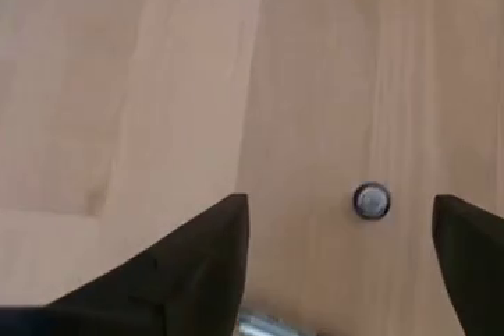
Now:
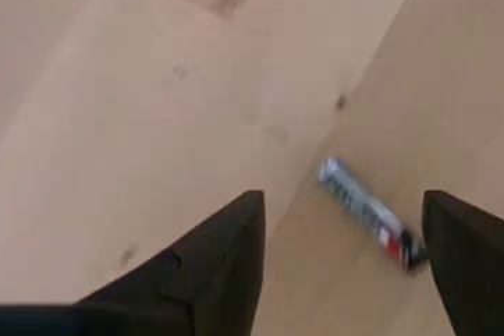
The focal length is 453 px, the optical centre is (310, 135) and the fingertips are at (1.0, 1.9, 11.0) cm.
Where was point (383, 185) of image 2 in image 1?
[284, 308]
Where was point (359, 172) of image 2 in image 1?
[259, 305]
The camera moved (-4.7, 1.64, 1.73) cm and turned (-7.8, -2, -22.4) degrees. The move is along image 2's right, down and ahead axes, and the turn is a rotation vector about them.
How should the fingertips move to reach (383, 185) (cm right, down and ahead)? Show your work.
Same point in image 1: (284, 308)
Lens distortion: small
With the camera's turn undone = (284, 308) rotated by (7.8, 2, 22.4) degrees = (251, 223)
Disparity in x = 251 - 383 = -132 px
Pixels from centre = 251 - 310 = -59 px
Depth = (focal length · move right - pixels from centre · move ahead) / disparity = (453 · (-4.7) - (-59) · 1.73) / (-132) = (-2129.1 - (-102.07)) / (-132) = -2027.03 / (-132) = 15.4 cm
Right of the camera = (x - centre x) · depth / focal length = (383 - 310) · 15.4 / 453 = 2.5 cm
Down from the camera = (y - centre y) · depth / focal length = (185 - 135) · 15.4 / 453 = 1.7 cm
Offset = (right, down, depth) - fingertips = (2.5, 1.7, 15.4) - (1.0, 1.9, 11.0) = (1.5, -0.2, 4.4) cm
Would the fingertips close on that exact spot? no
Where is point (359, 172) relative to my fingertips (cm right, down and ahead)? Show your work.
Same point in image 1: (259, 305)
Lens distortion: small
With the camera's turn undone = (259, 305) rotated by (7.8, 2, 22.4) degrees = (229, 211)
Disparity in x = 229 - 359 = -130 px
Pixels from centre = 229 - 310 = -81 px
Depth = (focal length · move right - pixels from centre · move ahead) / disparity = (453 · (-4.7) - (-81) · 1.73) / (-130) = (-2129.1 - (-140.13)) / (-130) = -1988.97 / (-130) = 15.3 cm
Right of the camera = (x - centre x) · depth / focal length = (359 - 310) · 15.3 / 453 = 1.7 cm
Down from the camera = (y - centre y) · depth / focal length = (172 - 135) · 15.3 / 453 = 1.2 cm
Offset = (right, down, depth) - fingertips = (1.7, 1.2, 15.3) - (1.0, 1.9, 11.0) = (0.7, -0.7, 4.3) cm
Would the fingertips close on that exact spot? no
